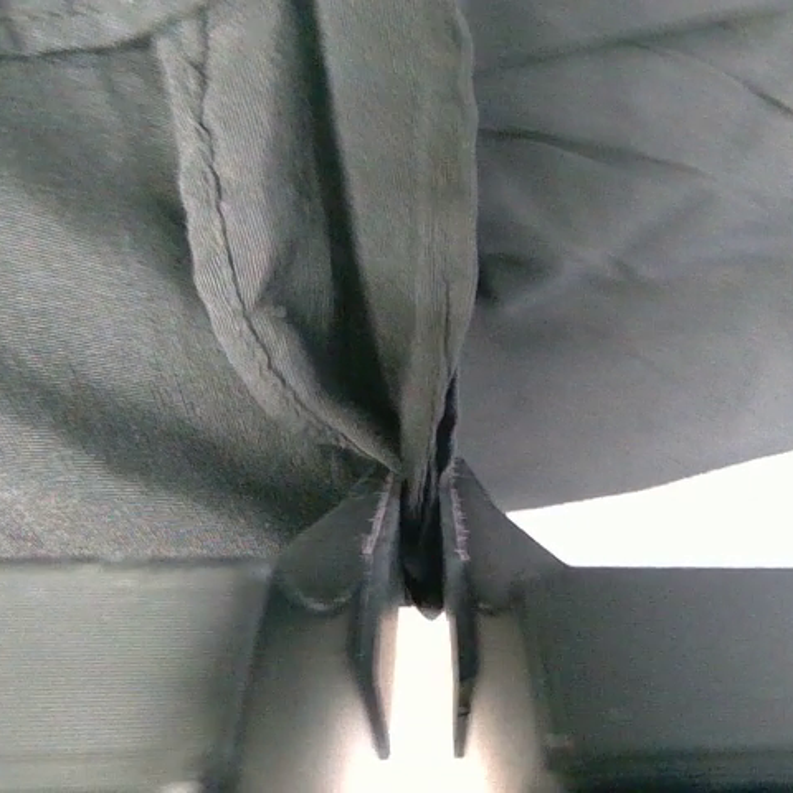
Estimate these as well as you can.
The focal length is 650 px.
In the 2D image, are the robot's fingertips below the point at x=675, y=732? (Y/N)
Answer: N.
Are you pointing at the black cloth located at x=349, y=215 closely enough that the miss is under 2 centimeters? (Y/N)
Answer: N.
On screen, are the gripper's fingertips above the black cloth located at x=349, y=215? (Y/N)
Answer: N.
